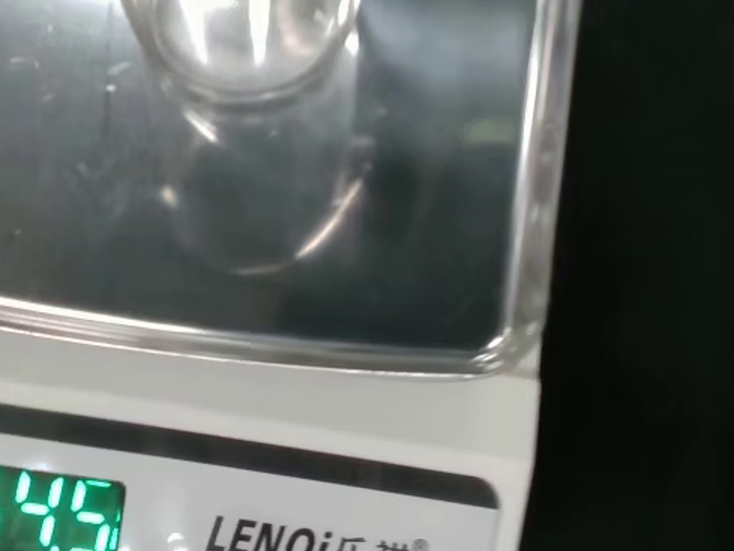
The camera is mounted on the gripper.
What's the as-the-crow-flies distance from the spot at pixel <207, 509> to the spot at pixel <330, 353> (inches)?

1.7 inches.

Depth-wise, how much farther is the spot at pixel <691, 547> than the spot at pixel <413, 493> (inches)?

2.2 inches.

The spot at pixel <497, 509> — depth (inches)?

7.5 inches.

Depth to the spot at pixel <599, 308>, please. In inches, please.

10.3 inches.

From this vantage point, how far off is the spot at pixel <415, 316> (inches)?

7.3 inches.

